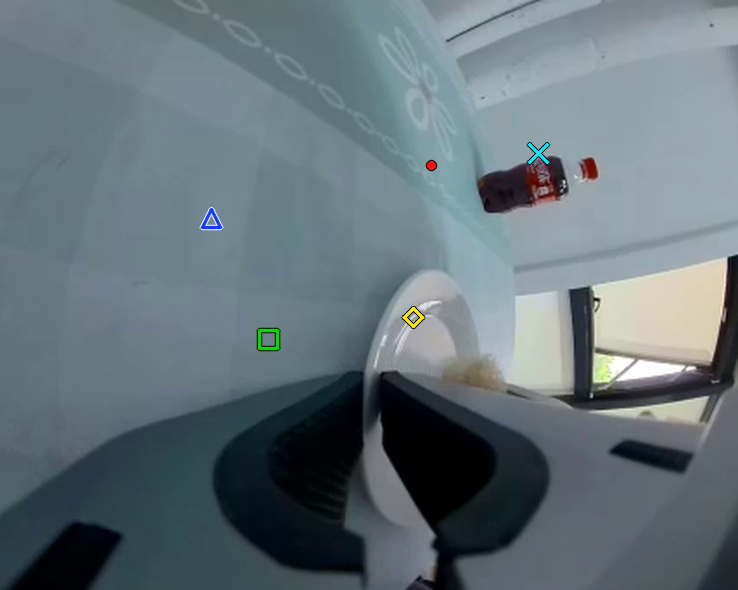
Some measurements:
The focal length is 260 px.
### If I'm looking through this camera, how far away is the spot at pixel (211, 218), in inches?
2.7

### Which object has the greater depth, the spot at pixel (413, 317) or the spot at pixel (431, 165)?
spot at pixel (431, 165)

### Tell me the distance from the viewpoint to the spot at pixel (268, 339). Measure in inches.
3.3

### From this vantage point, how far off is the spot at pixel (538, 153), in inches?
23.3

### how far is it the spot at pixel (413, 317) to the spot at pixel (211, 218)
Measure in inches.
4.6

